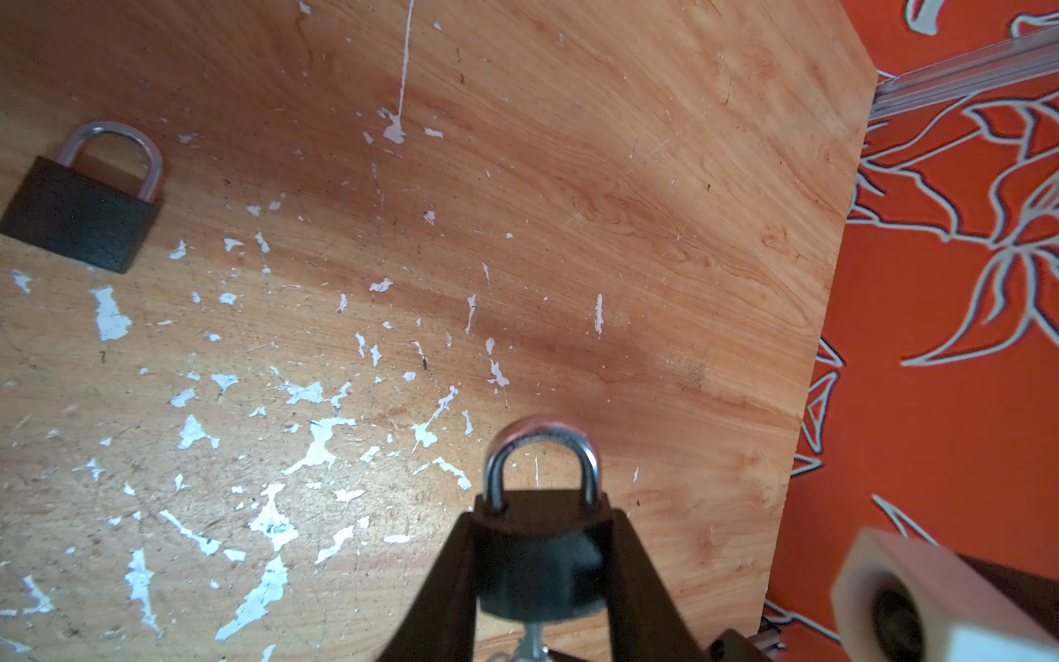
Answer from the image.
Reading the photo as a north-up map, which of the padlock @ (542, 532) or the steel shackle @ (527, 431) would you reach first when walking in from its northern edge? Answer: the steel shackle
After turning the picture upside down, would the steel shackle end up nearer the top edge than the padlock? Answer: no
